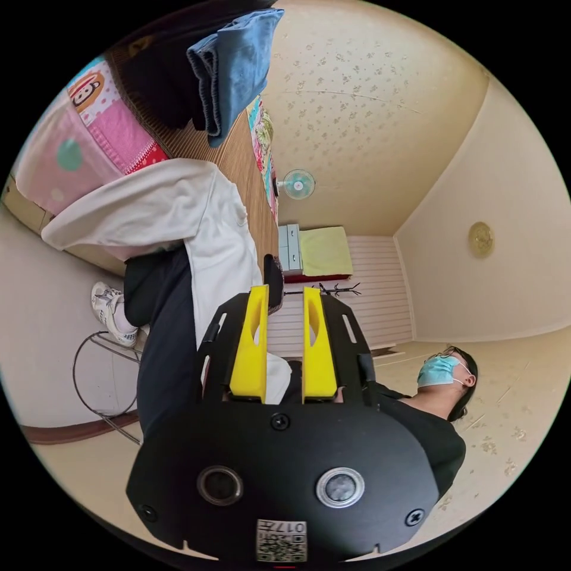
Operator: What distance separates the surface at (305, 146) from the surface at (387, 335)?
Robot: Approx. 383 centimetres.
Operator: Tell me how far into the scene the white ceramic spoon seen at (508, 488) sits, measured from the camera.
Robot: Not in frame.
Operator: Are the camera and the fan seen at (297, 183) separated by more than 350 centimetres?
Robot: No.
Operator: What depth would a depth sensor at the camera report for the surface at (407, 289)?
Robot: Approx. 341 centimetres.
